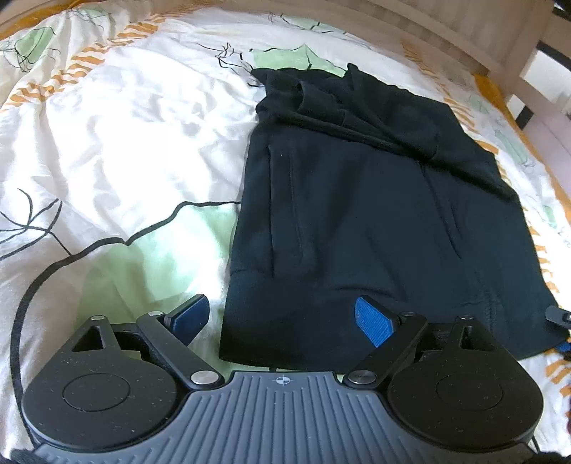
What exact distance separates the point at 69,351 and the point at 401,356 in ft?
0.343

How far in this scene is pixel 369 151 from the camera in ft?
0.924

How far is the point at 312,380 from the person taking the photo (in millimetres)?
61

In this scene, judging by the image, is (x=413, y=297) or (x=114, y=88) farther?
(x=114, y=88)

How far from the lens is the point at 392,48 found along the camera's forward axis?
731 mm

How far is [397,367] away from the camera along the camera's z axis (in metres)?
0.065

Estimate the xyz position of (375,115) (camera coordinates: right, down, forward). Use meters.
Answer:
(0.116, -0.155, 0.291)

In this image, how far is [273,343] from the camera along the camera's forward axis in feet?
0.475

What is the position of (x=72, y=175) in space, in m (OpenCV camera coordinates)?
(-0.178, -0.055, 0.169)

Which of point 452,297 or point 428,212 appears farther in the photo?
point 428,212

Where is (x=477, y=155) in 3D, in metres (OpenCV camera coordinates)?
(0.353, -0.153, 0.365)

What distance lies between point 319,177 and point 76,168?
0.221 metres

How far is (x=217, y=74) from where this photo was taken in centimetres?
31.4

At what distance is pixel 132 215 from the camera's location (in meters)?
0.166

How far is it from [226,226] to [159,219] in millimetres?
48

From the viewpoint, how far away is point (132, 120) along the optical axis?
0.732ft

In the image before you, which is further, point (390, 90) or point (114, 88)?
point (390, 90)

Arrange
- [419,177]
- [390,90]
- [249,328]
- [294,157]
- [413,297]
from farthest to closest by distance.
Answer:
[390,90]
[419,177]
[294,157]
[413,297]
[249,328]

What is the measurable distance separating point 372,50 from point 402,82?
148 mm

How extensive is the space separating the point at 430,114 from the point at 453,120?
0.048 metres

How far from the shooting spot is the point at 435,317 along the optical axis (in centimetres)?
16.6

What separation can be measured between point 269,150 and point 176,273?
0.142 m

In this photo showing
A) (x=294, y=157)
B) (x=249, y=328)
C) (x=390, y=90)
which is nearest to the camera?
(x=249, y=328)
